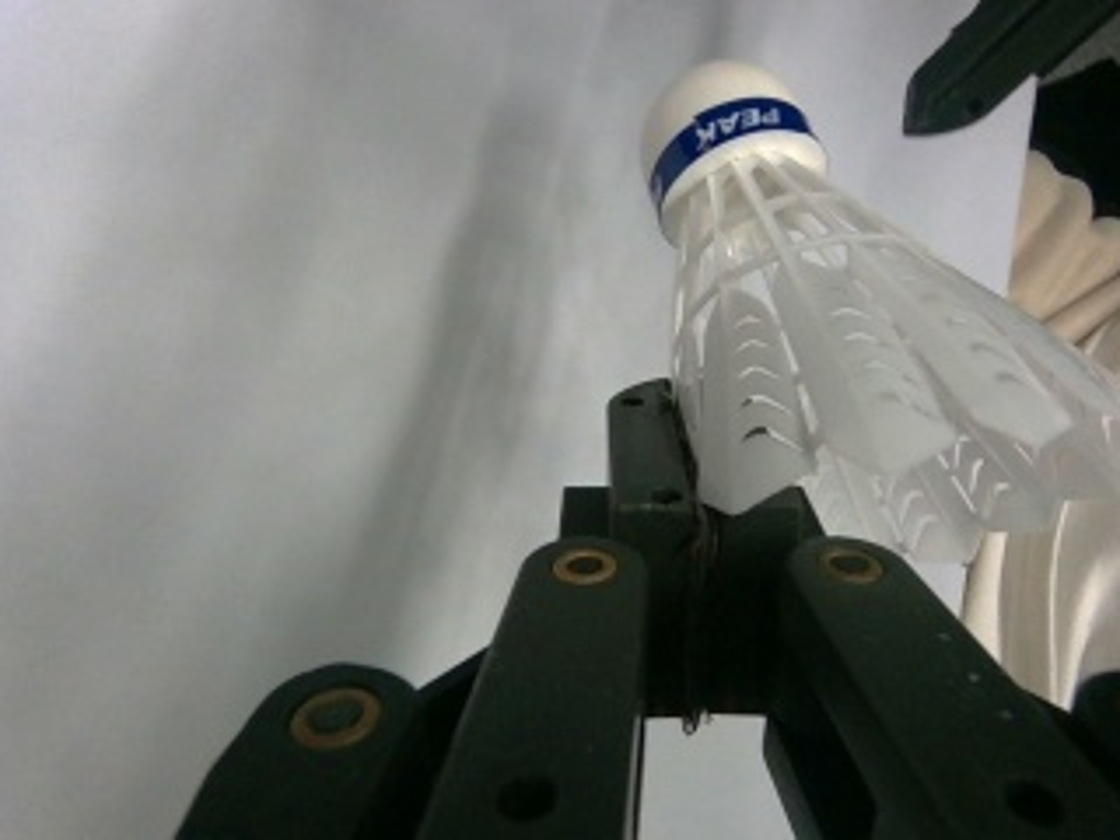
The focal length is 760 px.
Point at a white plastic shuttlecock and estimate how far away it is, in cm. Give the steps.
Position in the image: (873, 383)
Endpoints: (716, 507), (934, 256)
Apparent size = sqrt((934 - 716)**2 + (507 - 256)**2) = 332 px
Physical size ~ 3.8 cm
Distance from the camera = focal length * physical size / apparent size = 760 * 3.8 / 332 = 8.7 cm
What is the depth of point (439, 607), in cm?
16.5
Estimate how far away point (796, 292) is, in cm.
8.7
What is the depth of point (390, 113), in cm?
17.6
